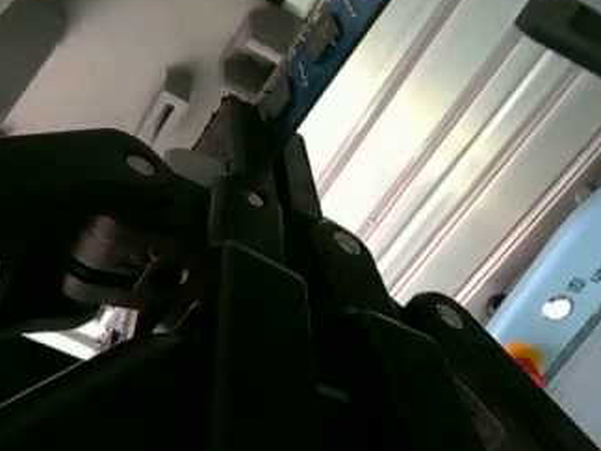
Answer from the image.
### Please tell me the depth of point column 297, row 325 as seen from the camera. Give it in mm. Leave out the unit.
94

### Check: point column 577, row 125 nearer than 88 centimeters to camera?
Yes.

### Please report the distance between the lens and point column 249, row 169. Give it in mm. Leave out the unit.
135

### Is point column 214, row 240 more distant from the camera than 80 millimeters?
Yes.

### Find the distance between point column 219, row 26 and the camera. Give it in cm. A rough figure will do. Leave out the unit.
38

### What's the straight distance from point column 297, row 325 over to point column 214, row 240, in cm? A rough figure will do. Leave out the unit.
2

